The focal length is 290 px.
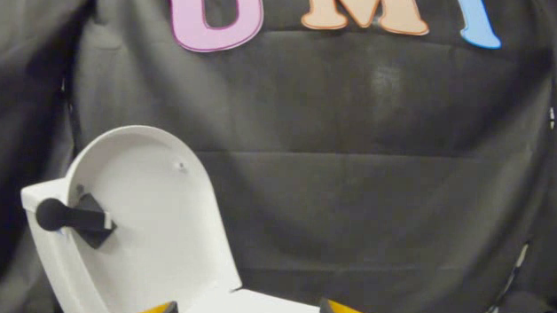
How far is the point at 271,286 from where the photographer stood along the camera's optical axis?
770 mm

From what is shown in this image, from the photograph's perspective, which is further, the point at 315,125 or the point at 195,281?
the point at 315,125

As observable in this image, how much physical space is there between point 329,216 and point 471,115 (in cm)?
52.4

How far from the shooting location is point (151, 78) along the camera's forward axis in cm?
74.2

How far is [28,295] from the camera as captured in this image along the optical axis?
0.378 meters

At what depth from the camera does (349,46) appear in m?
0.679

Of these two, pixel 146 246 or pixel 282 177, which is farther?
pixel 282 177

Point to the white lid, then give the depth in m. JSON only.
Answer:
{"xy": [156, 219], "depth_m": 0.479}

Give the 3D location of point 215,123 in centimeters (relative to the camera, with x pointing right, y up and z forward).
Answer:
(-16.4, 10.2, 74.9)

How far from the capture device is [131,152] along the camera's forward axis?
1.461 ft

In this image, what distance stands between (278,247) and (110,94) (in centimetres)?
70.9

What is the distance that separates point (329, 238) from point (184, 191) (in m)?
0.417

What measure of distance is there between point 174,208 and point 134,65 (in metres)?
0.528

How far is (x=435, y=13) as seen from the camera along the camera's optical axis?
627 mm

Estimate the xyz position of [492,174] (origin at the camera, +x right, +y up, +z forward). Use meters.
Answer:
(0.642, -0.031, 0.697)

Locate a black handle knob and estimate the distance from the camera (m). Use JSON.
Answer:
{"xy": [72, 216], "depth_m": 0.278}

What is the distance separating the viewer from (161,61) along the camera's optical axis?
0.737 metres

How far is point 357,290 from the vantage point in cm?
75.4

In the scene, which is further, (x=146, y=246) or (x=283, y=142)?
(x=283, y=142)
